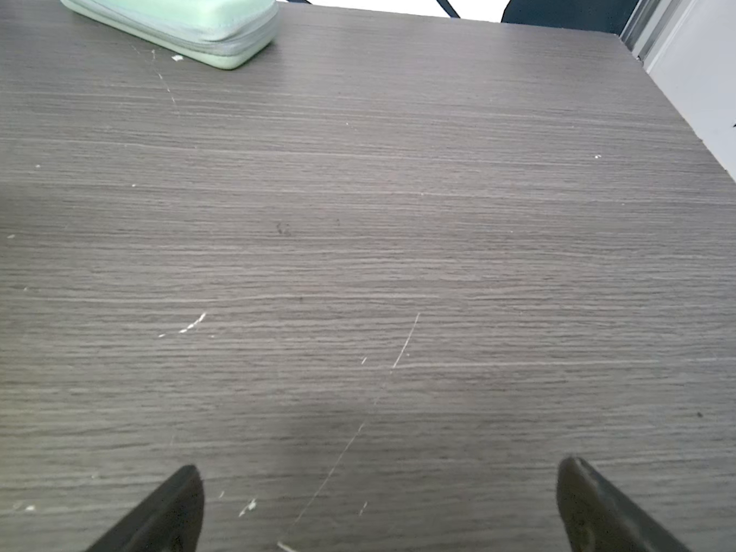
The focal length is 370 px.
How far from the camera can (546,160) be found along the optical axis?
0.24 metres

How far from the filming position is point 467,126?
25.2 centimetres

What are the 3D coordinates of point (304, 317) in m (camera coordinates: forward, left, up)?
(0.163, 0.027, -0.017)

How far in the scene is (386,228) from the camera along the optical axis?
194mm

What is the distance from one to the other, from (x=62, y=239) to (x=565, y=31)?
44.5 centimetres

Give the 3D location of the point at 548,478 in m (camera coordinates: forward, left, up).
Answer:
(0.134, -0.068, -0.070)

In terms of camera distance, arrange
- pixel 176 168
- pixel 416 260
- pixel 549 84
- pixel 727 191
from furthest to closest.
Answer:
pixel 549 84 > pixel 727 191 > pixel 176 168 > pixel 416 260

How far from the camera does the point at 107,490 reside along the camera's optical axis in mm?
128

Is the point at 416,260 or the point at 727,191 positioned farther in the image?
the point at 727,191

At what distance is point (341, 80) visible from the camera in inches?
10.71

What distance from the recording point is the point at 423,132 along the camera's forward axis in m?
0.24

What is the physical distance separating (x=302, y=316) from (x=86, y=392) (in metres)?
0.08

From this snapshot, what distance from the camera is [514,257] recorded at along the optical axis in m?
0.19

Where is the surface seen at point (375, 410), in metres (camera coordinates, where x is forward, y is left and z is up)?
(0.144, -0.004, -0.049)

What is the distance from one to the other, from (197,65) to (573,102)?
292 millimetres

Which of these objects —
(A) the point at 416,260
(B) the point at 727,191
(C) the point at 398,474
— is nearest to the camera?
(C) the point at 398,474

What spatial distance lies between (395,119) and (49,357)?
21.7 cm

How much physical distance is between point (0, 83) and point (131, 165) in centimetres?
12.4

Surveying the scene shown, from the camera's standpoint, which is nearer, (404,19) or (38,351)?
(38,351)

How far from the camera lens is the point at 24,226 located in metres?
0.18

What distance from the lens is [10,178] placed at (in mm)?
196

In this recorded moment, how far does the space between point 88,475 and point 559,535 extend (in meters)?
0.16

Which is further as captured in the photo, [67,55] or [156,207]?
[67,55]
